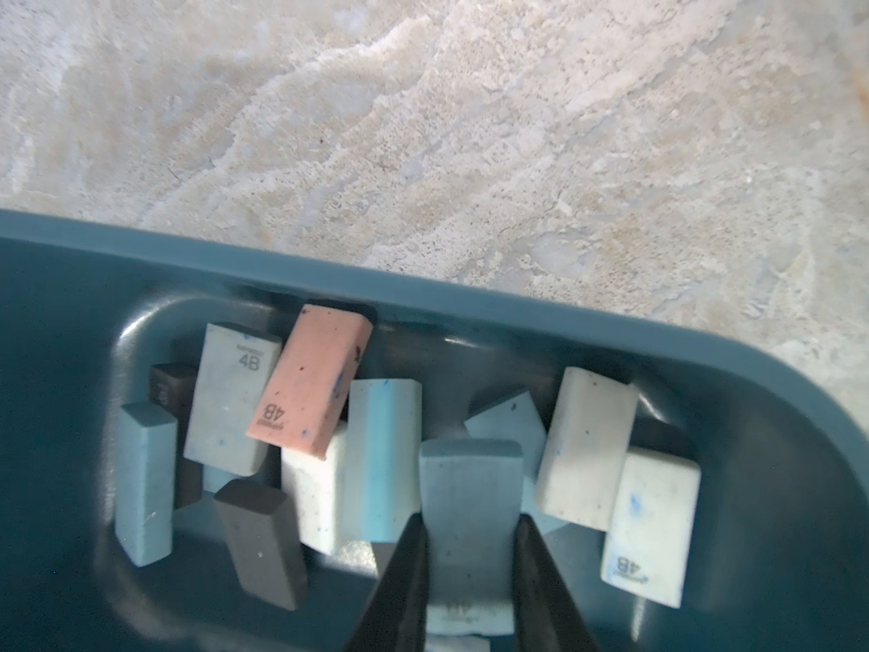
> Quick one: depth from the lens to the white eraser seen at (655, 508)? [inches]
4.7 in
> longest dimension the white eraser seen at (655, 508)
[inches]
1.8 in
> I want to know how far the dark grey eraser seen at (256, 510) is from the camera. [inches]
4.7 in
